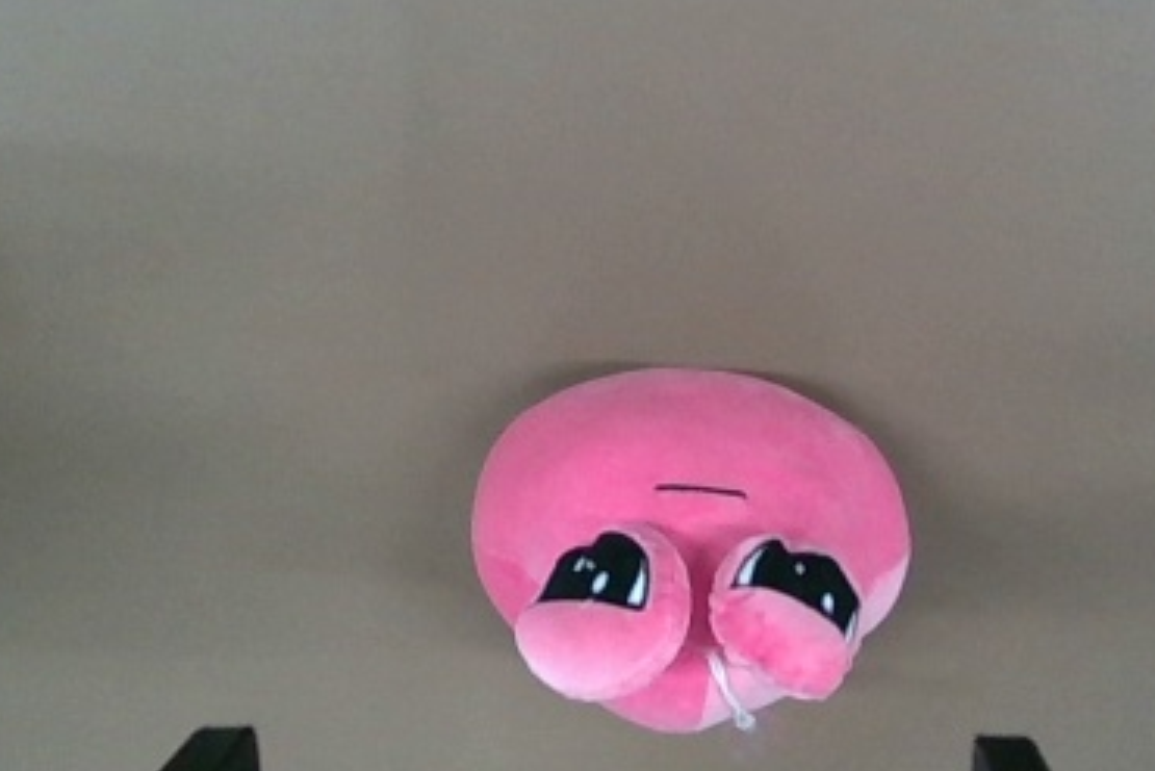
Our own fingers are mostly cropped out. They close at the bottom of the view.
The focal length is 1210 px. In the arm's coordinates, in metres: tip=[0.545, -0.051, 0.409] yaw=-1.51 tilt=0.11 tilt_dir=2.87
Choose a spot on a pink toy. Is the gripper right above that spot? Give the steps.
Pink toy: pixel (691, 538)
Going straight down, the gripper lands at: (707, 266)
Error right in the image ≈ -0.003 m
Error up in the image ≈ -0.074 m
Image right, in the arm's axes = (cos(yaw), sin(yaw)) = (cos(-1.51), sin(-1.51)) = (0.061, -0.998)
Image up, in the arm's axes = (-sin(yaw), cos(yaw)) = (0.998, 0.061)
Move = error right × image right + error up × image up = -0.003 × (0.061, -0.998) + (-0.074) × (0.998, 0.061) = (-0.074, -0.002) m
New position = tip + move = (0.545, -0.051) + (-0.074, -0.002) = (0.471, -0.053) m
Distance to move = √((-0.074)² + (-0.002)²) = 0.074 m
Lined up (within 0.02 m)? 0.074 ≥ 0.02, so no
